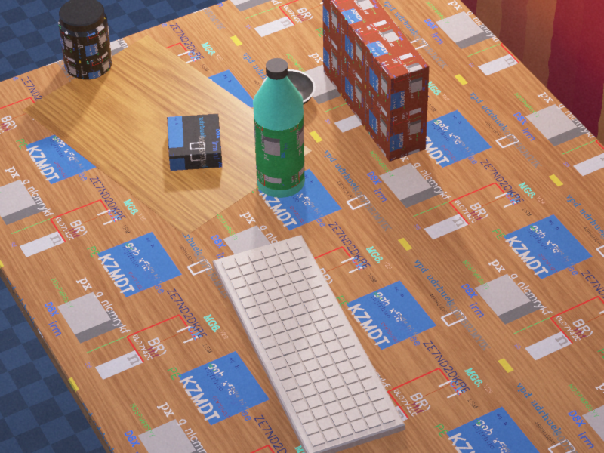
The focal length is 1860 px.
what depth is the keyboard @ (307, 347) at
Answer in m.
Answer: It's roughly 2.41 m from the lens.
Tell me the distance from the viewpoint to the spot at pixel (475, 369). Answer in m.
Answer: 2.41 m from the camera.
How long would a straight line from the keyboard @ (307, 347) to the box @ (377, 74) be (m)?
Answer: My estimate is 0.43 m.
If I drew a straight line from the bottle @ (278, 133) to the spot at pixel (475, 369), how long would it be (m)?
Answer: Just about 0.43 m.
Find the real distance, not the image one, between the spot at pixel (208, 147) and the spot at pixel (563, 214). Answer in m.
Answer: roughly 0.51 m
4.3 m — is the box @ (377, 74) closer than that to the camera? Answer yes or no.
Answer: yes
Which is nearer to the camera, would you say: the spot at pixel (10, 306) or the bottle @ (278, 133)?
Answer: The bottle @ (278, 133), it seems.
